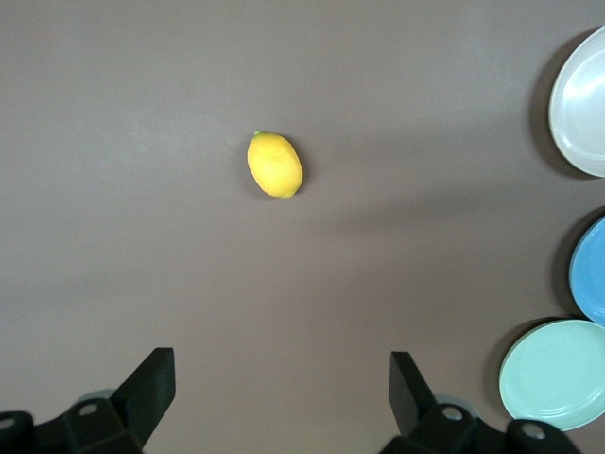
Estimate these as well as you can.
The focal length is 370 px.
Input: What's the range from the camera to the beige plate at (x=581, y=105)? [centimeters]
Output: 48.7
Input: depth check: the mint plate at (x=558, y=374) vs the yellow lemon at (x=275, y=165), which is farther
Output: mint plate
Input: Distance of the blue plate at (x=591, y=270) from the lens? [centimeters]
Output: 53.6
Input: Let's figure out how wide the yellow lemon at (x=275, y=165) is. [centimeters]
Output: 6.2
